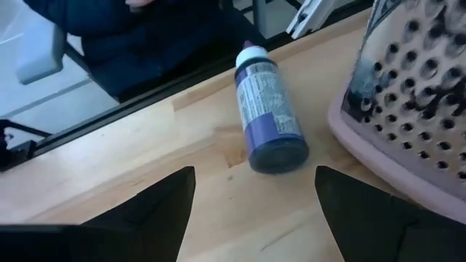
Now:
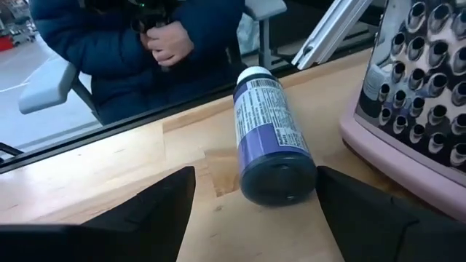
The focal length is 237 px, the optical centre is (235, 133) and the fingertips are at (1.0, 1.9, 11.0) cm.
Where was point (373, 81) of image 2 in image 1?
[362, 79]
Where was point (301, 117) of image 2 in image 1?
[296, 93]
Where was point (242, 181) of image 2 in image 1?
[250, 160]
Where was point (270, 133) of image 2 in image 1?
[271, 122]
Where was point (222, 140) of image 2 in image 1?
[228, 117]
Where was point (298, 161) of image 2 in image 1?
[294, 145]
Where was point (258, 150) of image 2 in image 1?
[262, 138]
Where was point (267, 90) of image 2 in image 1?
[265, 77]
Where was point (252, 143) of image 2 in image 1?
[256, 131]
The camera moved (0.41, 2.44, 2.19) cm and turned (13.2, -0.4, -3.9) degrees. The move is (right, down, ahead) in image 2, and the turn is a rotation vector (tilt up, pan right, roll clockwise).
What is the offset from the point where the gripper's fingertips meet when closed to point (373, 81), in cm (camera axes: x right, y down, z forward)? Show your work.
In image 1: (362, 79)
Lens distortion: small
Without the rotation = (362, 79) rotated by (-13.2, 0.4, 3.9) degrees = (363, 143)
Parallax in y = 143 - 81 = 62 px
Pixels from centre = 143 - 133 = 10 px
Depth = (focal length * move down - pixels from centre * move ahead) / parallax = (237 * 2.44 - 10 * 2.19) / 62 = (578.28 - 21.9) / 62 = 556.38 / 62 = 9.0 cm
Right of the camera = (x - centre x) * depth / focal length = (373 - 235) * 9.0 / 237 = 5.2 cm
Down from the camera = (y - centre y) * depth / focal length = (81 - 133) * 9.0 / 237 = -2.0 cm
Offset = (right, down, depth) - fingertips = (5.2, -2.0, 9.0) - (1.0, 1.9, 11.0) = (4.2, -3.9, -2.0) cm
Between the fingers? no
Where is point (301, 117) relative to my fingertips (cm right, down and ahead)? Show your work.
In image 1: (296, 93)
Lens distortion: small
Without the rotation = (296, 93) rotated by (-13.2, 0.4, 3.9) degrees = (298, 152)
Parallax in y = 152 - 117 = 35 px
Pixels from centre = 152 - 133 = 19 px
Depth = (focal length * move down - pixels from centre * move ahead) / parallax = (237 * 2.44 - 19 * 2.19) / 35 = (578.28 - 41.61) / 35 = 536.67 / 35 = 15.3 cm
Right of the camera = (x - centre x) * depth / focal length = (301 - 235) * 15.3 / 237 = 4.3 cm
Down from the camera = (y - centre y) * depth / focal length = (117 - 133) * 15.3 / 237 = -1.0 cm
Offset = (right, down, depth) - fingertips = (4.3, -1.0, 15.3) - (1.0, 1.9, 11.0) = (3.3, -2.9, 4.3) cm
Between the fingers? no
